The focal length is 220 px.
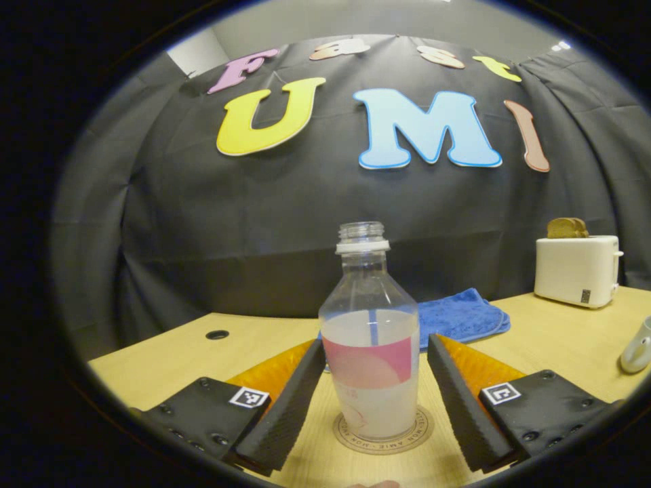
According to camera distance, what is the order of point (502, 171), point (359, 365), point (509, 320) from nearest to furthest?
point (359, 365), point (509, 320), point (502, 171)

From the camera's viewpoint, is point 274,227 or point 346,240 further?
point 274,227

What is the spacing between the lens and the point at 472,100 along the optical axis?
1.310 ft

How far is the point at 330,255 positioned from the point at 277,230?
5.50 inches

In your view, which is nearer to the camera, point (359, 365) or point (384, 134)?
point (359, 365)

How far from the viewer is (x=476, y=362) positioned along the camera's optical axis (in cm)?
8.0

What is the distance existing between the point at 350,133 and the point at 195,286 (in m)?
0.63

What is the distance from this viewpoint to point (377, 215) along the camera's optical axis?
1.467 ft

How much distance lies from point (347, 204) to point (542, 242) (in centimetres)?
49.8

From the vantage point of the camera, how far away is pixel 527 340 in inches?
7.71

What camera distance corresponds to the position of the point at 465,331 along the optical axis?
0.916ft

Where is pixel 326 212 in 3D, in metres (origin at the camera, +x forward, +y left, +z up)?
(0.469, -0.001, 0.078)

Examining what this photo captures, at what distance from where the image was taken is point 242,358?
0.31 metres

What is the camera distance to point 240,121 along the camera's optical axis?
1.762 feet

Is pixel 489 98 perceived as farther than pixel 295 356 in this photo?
Yes

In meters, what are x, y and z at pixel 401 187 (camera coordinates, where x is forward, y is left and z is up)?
(0.438, -0.161, 0.143)

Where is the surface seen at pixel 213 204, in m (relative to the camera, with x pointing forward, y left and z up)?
(0.532, 0.311, 0.120)

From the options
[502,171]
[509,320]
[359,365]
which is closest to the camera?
[359,365]

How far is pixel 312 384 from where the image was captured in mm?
106

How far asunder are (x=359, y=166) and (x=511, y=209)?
39.8 centimetres

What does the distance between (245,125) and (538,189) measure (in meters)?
0.87

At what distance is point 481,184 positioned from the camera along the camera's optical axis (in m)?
0.40

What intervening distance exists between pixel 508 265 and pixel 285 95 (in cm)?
83.9
